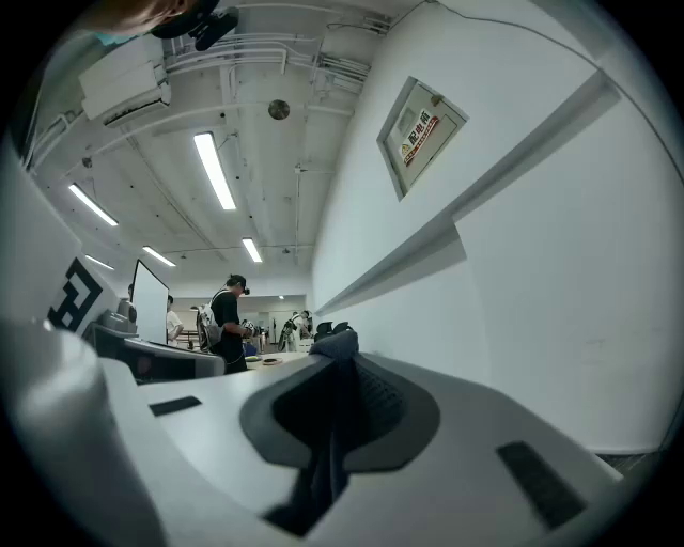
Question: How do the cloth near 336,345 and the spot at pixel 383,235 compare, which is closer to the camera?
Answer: The cloth near 336,345.

